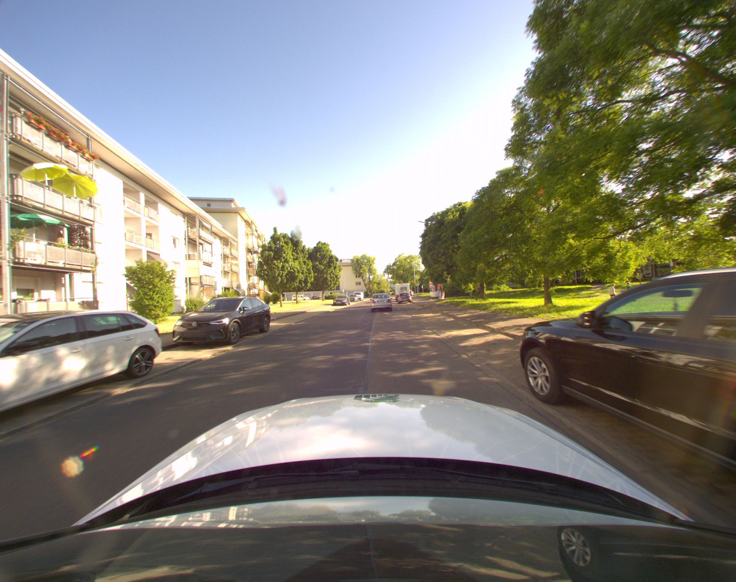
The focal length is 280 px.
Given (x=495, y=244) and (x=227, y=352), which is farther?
(x=495, y=244)

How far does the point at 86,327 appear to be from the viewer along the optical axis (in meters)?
4.86

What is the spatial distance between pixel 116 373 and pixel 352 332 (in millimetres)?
6821

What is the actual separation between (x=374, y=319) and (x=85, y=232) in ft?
59.8

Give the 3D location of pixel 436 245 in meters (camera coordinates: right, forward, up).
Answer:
(5.08, 21.99, 3.41)

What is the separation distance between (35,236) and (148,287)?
6198 mm

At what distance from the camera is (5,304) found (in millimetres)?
12227

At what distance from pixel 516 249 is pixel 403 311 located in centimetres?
952

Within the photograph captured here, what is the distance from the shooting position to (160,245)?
27.5 m

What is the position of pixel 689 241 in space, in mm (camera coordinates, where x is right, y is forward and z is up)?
(11860, 10343, 1759)

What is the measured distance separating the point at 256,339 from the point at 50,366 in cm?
678

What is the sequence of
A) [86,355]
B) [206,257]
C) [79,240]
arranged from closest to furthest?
[86,355] → [79,240] → [206,257]

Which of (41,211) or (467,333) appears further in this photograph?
(41,211)

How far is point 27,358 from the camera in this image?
13.0ft

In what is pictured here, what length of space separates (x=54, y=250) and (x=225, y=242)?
109ft

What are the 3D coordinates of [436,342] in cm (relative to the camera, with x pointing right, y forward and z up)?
(192, 832, -157)

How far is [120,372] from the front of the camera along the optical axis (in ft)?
17.6

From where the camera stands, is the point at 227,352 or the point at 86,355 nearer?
the point at 86,355

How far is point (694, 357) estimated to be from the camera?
6.27 feet

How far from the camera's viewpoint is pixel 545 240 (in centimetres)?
979

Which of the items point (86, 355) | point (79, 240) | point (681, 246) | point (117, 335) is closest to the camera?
point (86, 355)

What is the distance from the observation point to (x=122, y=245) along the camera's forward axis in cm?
2178

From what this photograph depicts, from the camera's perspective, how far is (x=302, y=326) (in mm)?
14295
